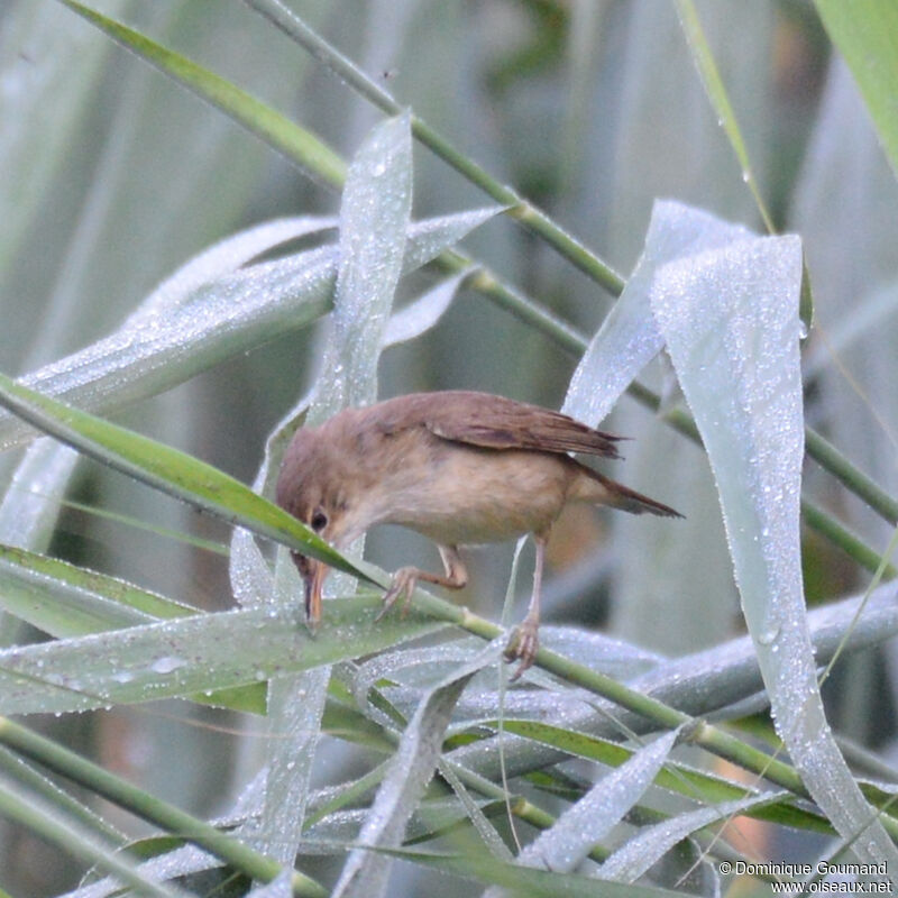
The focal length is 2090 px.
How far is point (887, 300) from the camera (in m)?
0.600
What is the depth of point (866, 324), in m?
0.601
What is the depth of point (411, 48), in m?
0.651
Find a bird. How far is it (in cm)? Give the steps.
Pixel: (447, 484)
Opposite edges: (275, 491), (676, 511)
Apparent size = √((676 − 275)² + (511 − 491)²) = 401 px
Actual size ≈ 11.0 cm
Depth = focal length × actual size ÷ apparent size = 2090 × 11.0 ÷ 401 = 57.3 cm
